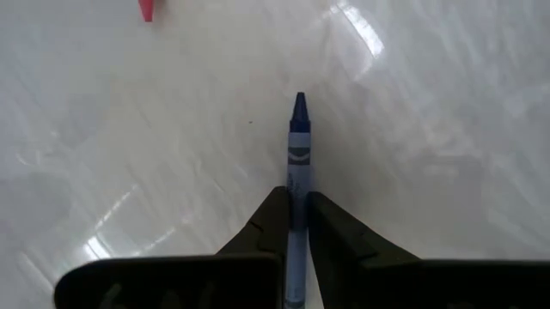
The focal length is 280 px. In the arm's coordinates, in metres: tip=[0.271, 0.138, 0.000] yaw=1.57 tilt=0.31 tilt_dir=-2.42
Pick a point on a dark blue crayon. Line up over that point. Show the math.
Dark blue crayon: pixel (297, 146)
Where the gripper would land: (302, 203)
Gap right in the image ~ -0.001 m
Gap up in the image ~ 0.023 m
Image right, in the arm's axes = (cos(yaw), sin(yaw)) = (cos(1.57), sin(1.57)) = (0.001, 1.000)
Image up, in the arm's axes = (-sin(yaw), cos(yaw)) = (-1.000, 0.001)
Move = gap right * image right + gap up * image up = -0.001 * (0.001, 1.000) + 0.023 * (-1.000, 0.001) = (-0.023, -0.001) m
New position = tip + move = (0.271, 0.138) + (-0.023, -0.001) = (0.248, 0.137) m
Length of the move = sqrt((-0.023)**2 + (-0.001)**2) = 0.023 m
Already lined up (within 0.02 m)? 0.023 >= 0.02, so no
